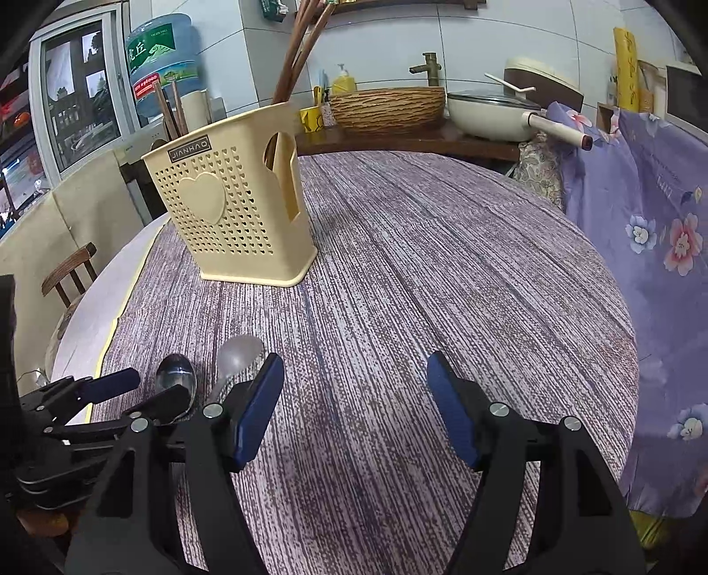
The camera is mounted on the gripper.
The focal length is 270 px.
range to point 373,366: 17.1 centimeters
range delta point 450,483 minus point 553,433: 4.7 centimeters
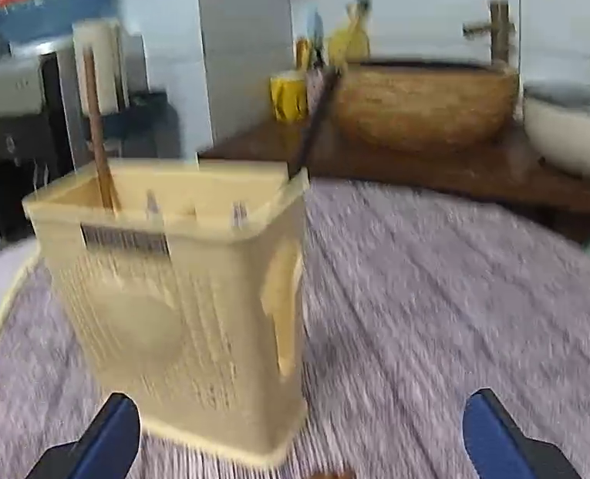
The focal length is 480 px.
range to point 412,399: 29.1 centimeters
range delta point 191,99 minus point 250,318: 73.4 centimeters
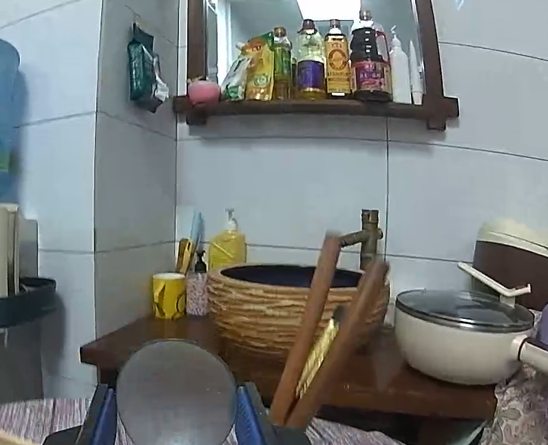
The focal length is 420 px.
range to point 161,408: 11.4 centimeters
range delta point 324,190 minus point 460,366: 49.4 centimeters
